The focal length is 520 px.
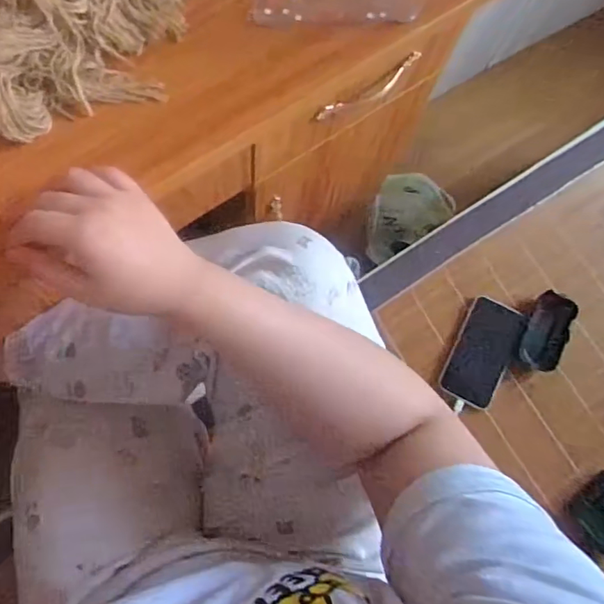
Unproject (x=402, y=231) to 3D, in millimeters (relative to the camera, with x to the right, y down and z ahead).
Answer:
(199, -146, 1066)

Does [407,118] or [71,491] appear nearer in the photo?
[71,491]

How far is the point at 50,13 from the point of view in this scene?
360mm

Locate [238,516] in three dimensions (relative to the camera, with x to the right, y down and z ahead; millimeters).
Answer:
(-62, 200, 504)

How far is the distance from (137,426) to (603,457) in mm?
583

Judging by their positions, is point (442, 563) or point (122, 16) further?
point (122, 16)

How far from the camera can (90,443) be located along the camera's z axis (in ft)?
1.788

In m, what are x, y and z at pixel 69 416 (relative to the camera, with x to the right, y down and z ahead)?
(-0.247, 0.120, 0.542)

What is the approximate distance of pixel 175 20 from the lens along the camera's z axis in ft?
1.367

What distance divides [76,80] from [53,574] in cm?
45.7

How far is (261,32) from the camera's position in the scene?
0.433 m

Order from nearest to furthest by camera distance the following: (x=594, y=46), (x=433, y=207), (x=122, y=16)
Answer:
(x=122, y=16)
(x=433, y=207)
(x=594, y=46)

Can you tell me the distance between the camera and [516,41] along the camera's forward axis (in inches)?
44.68

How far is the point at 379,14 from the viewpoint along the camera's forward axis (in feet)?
1.445

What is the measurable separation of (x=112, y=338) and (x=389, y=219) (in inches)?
28.32

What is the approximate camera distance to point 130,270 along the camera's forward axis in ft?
1.153

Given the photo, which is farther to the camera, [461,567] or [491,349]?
[491,349]

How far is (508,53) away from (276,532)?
1.126 m

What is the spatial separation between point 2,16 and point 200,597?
44.2 cm

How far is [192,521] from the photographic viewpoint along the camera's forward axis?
55.1cm

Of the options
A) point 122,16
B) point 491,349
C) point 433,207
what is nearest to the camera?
point 122,16

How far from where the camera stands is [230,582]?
38.9 cm

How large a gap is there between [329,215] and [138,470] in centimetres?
48.7
